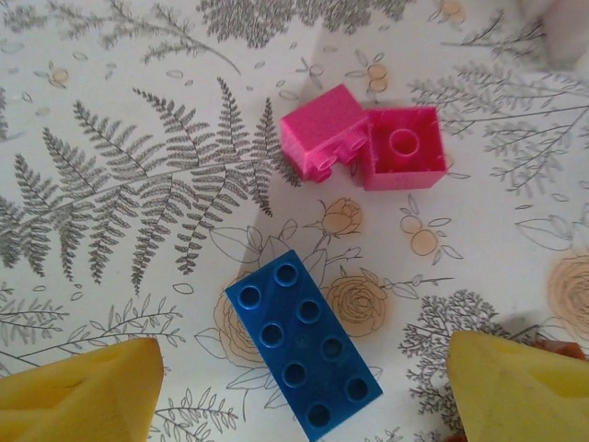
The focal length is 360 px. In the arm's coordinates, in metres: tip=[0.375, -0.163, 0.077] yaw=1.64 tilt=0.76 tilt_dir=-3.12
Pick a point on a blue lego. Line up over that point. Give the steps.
Blue lego: at (324, 378)
Going straight down, the gripper lands at: (299, 347)
Error right in the picture ≈ 0.009 m
Error up in the picture ≈ -0.011 m
Picture right, in the arm's axes = (cos(yaw), sin(yaw)) = (cos(1.64), sin(1.64)) = (-0.069, 0.998)
Picture up, in the arm's axes = (-sin(yaw), cos(yaw)) = (-0.998, -0.069)
Move = error right × picture right + error up × picture up = 0.009 × (-0.069, 0.998) + (-0.011) × (-0.998, -0.069) = (0.010, 0.010) m
New position = tip + move = (0.375, -0.163) + (0.010, 0.010) = (0.385, -0.153) m
Distance to move = √(0.010² + 0.010²) = 0.014 m
Lined up already (within 0.02 m)? 0.014 < 0.02, so yes
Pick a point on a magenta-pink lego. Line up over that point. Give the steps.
Magenta-pink lego: at (324, 133)
Going straight down, the gripper lands at: (299, 347)
Error right in the picture ≈ 0.012 m
Error up in the picture ≈ 0.080 m
Picture right, in the arm's axes = (cos(yaw), sin(yaw)) = (cos(1.64), sin(1.64)) = (-0.069, 0.998)
Picture up, in the arm's axes = (-sin(yaw), cos(yaw)) = (-0.998, -0.069)
Move = error right × picture right + error up × picture up = 0.012 × (-0.069, 0.998) + 0.080 × (-0.998, -0.069) = (-0.081, 0.006) m
New position = tip + move = (0.375, -0.163) + (-0.081, 0.006) = (0.294, -0.157) m
Distance to move = √((-0.081)² + 0.006²) = 0.081 m
Lined up already (within 0.02 m)? 0.081 ≥ 0.02, so no
